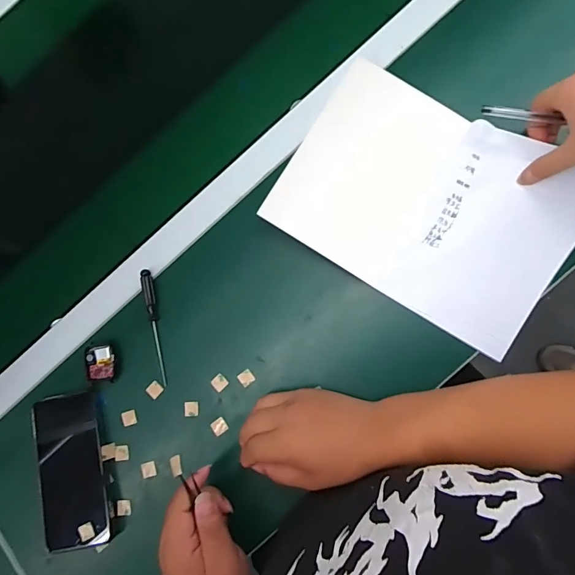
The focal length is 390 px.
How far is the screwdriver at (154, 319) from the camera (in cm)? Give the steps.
Edges: (144, 268), (166, 387)
True size across the view ≈ 13.8 cm
Size in the image = √((166 - 144)² + (387 - 268)²) = 121 px
Distance = focal length × true size / size in the image = 390 × 13.8 / 121 = 44.5 cm
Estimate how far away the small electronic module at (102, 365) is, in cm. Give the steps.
Edges: (100, 345), (100, 381)
True size across the view ≈ 4.1 cm
Size in the image = 381 - 345 = 36 px
Distance = focal length × true size / size in the image = 390 × 4.1 / 36 = 44.4 cm
